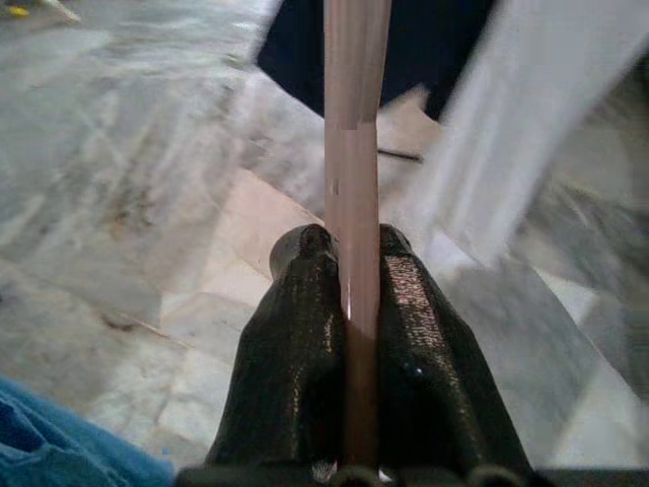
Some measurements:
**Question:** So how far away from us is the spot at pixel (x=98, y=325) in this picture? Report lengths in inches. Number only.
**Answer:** 33.9

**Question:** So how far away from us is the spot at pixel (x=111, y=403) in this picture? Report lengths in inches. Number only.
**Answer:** 30.5

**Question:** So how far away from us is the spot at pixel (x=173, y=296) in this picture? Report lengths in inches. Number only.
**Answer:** 35.2

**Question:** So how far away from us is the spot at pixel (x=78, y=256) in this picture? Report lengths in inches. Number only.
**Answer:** 37.6

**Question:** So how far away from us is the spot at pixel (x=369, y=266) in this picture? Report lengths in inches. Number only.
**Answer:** 2.7

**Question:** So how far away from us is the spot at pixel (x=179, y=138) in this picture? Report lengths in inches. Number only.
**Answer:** 47.8

